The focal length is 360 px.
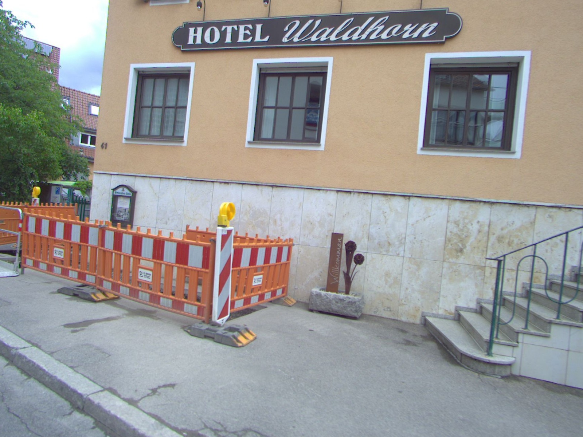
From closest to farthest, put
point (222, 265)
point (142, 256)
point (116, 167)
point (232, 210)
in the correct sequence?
point (222, 265) < point (142, 256) < point (232, 210) < point (116, 167)

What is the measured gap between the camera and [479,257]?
5.75m

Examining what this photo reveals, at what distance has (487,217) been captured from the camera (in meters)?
5.74

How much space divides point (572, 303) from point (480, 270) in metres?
1.66

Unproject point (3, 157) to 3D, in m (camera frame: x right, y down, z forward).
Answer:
(-9.44, -1.92, 11.78)

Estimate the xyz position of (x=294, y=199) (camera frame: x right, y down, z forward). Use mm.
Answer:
(55, -337, 6577)

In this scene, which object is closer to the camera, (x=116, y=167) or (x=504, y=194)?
(x=504, y=194)

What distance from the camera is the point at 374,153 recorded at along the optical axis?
622 centimetres

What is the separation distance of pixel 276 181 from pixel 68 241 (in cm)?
355

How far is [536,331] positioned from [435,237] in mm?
2066

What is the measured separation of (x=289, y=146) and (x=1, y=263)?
5.54 metres

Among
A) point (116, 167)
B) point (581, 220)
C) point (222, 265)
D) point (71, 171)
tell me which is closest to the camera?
point (222, 265)

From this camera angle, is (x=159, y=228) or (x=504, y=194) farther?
(x=159, y=228)

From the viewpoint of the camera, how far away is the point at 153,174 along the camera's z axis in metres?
7.35

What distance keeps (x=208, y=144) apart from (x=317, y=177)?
2.26m

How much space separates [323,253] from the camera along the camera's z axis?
20.9 ft

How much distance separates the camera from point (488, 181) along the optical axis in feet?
18.8

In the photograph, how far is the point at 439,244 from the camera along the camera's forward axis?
5925 millimetres

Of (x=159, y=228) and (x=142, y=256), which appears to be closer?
(x=142, y=256)

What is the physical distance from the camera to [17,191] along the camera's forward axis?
40.4ft

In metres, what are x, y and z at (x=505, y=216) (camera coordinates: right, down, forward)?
(3.36, -0.03, 5.68)

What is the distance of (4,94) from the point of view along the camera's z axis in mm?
15947

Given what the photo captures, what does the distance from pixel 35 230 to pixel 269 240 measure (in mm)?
3922
